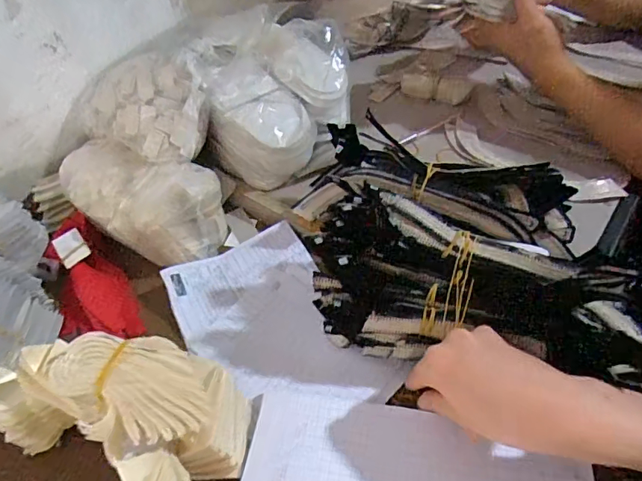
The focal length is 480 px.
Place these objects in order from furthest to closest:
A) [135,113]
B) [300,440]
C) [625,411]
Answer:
[135,113]
[300,440]
[625,411]

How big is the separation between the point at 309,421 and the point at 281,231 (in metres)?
0.210

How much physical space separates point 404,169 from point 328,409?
0.786 ft

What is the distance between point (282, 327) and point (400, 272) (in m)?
0.138

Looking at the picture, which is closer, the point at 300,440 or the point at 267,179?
the point at 300,440

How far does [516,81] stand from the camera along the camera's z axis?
705mm

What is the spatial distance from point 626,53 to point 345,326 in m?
0.688

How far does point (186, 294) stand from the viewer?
47.4 cm

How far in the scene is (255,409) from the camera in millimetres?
402

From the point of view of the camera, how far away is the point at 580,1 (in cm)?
72.9

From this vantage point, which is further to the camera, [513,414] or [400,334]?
[400,334]

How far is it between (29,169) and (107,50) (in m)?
0.168

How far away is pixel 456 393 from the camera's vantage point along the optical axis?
31.9 cm

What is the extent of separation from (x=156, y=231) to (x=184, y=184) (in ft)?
0.176

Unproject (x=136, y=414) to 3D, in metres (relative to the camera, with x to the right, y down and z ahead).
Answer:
(-0.119, 0.112, 0.310)

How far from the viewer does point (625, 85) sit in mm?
687

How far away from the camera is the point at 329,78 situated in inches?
20.85

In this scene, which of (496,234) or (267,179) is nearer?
(496,234)

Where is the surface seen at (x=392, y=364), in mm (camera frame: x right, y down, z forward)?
(62, 107, 416)

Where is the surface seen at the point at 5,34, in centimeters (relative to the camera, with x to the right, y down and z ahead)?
(-32.8, -21.5, 50.1)

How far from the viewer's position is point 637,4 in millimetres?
752

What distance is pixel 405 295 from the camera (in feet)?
1.256

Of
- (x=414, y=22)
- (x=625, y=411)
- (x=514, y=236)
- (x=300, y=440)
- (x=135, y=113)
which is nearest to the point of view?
(x=625, y=411)
